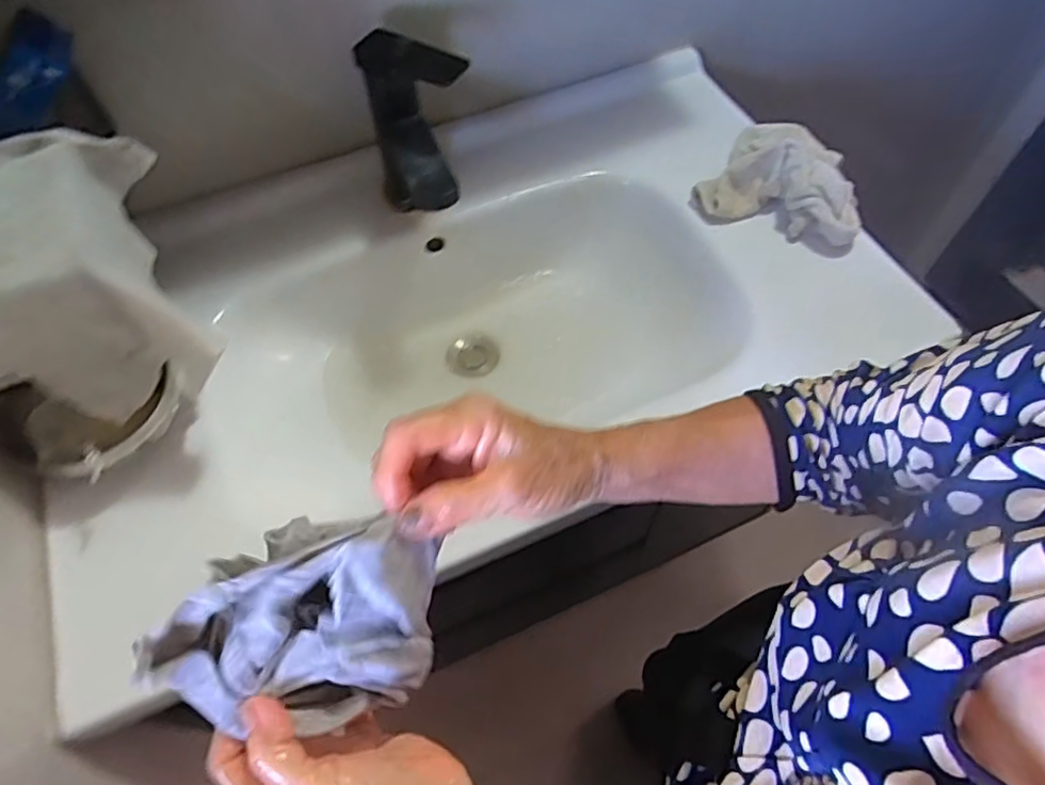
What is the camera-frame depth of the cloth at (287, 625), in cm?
30.1
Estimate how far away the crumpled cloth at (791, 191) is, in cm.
66.1
